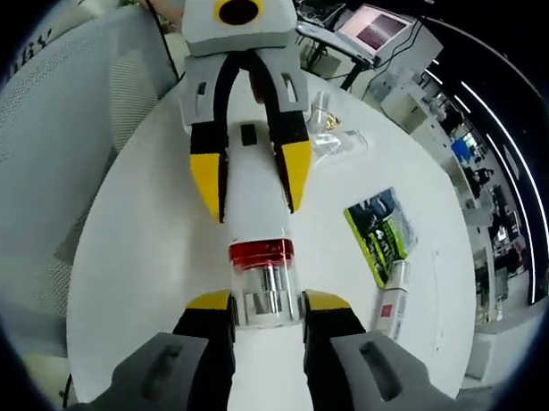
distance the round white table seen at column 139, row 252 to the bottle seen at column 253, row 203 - 11.6 cm
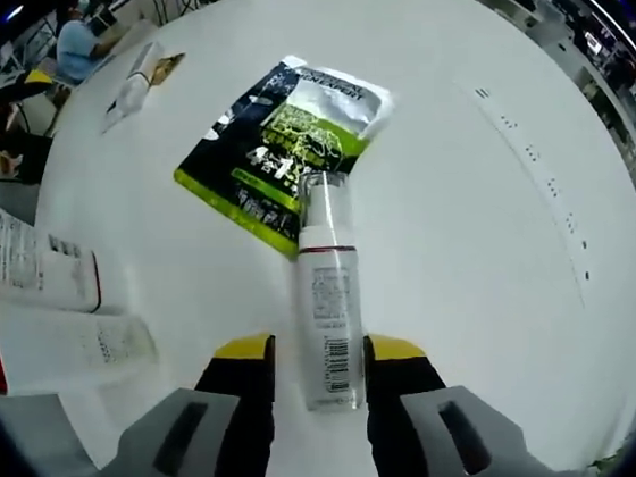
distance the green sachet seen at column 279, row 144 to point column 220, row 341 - 13.6 cm
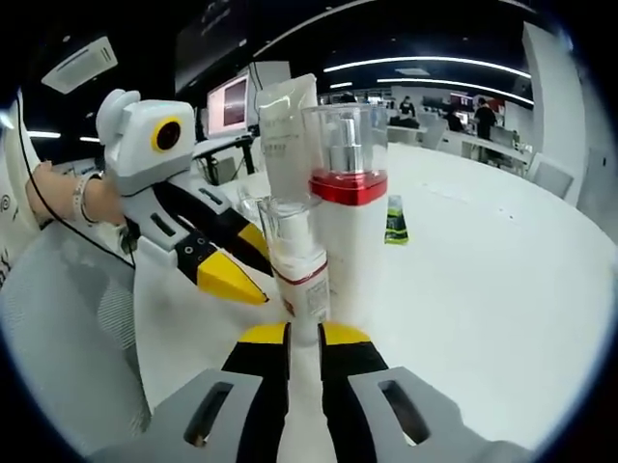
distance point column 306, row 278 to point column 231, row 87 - 82.3 cm
